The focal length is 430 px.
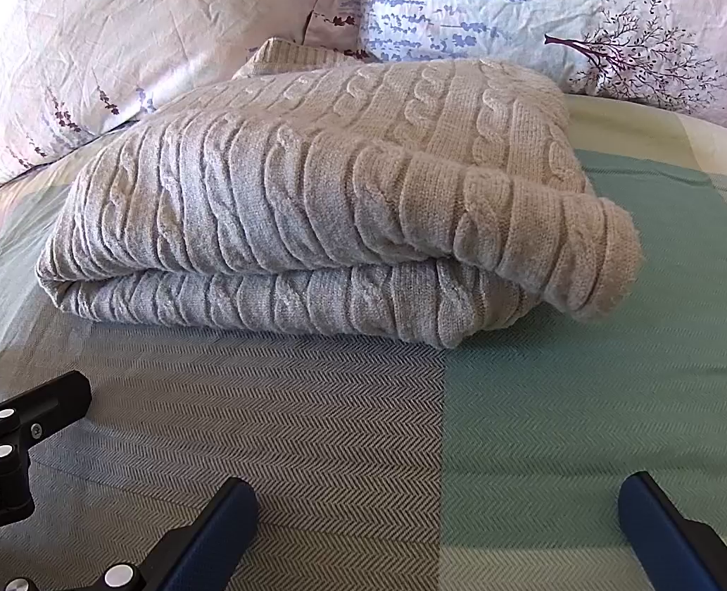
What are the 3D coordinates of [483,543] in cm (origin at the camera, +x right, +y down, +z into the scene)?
(2.8, 6.1, 9.2)

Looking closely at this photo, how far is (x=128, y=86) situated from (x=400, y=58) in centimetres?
24.0

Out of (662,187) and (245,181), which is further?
(662,187)

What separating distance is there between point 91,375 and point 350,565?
0.132m

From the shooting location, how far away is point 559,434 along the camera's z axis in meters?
0.109

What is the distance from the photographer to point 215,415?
0.433 ft

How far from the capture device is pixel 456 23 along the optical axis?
10.97 inches

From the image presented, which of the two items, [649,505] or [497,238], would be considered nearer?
[649,505]

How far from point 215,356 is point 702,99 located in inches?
14.70

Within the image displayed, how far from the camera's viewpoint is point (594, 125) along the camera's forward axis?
24.2 cm

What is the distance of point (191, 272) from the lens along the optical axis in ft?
0.502

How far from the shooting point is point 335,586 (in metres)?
0.090

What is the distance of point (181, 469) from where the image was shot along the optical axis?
0.392 ft

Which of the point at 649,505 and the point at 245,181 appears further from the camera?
the point at 245,181

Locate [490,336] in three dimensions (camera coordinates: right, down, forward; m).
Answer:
(0.042, 0.013, 0.138)

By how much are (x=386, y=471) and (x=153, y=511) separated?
0.074 metres

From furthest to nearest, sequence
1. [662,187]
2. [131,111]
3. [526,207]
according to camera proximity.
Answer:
[131,111] > [662,187] > [526,207]

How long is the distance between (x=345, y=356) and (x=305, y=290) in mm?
25

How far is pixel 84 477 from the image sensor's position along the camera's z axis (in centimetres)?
12.1

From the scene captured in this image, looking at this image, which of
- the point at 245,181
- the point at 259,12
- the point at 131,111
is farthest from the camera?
the point at 131,111

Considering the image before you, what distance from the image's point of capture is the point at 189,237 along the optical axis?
0.141m

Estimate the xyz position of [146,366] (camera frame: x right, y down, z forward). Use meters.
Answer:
(-0.085, 0.024, 0.152)
